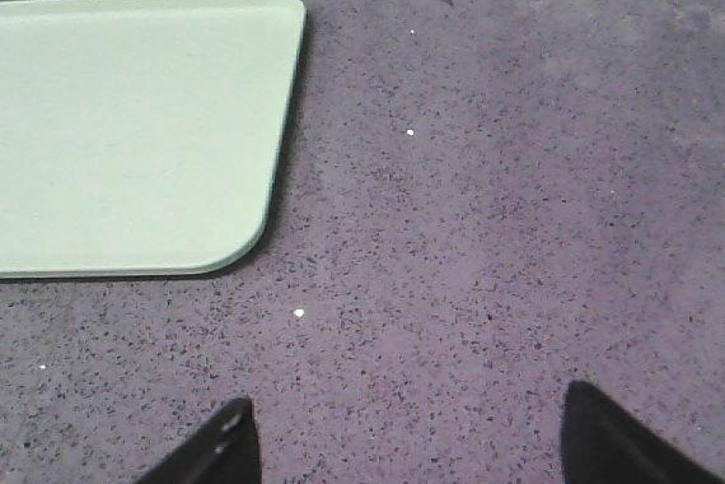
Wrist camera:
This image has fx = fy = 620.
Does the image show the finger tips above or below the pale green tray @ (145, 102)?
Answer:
The finger tips appear below the pale green tray @ (145, 102) in the image.
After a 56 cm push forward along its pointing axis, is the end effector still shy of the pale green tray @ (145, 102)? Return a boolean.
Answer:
False
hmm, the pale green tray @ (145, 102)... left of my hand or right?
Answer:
Left, as far as I can tell.
